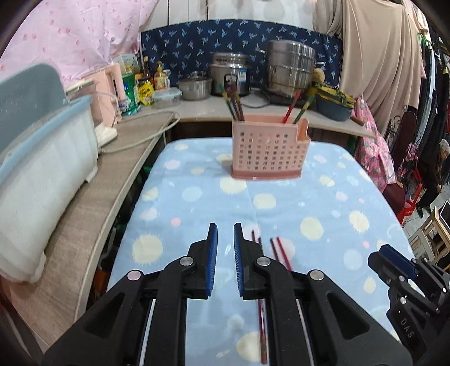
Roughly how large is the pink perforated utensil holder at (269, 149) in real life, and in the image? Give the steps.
Real size ≈ 15.7 cm
Edges: (270, 179), (271, 114)
Size in the image = √((271 − 270)² + (179 − 114)²) = 65 px
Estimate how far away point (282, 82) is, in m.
0.749
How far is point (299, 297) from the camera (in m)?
0.060
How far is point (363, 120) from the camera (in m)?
0.803
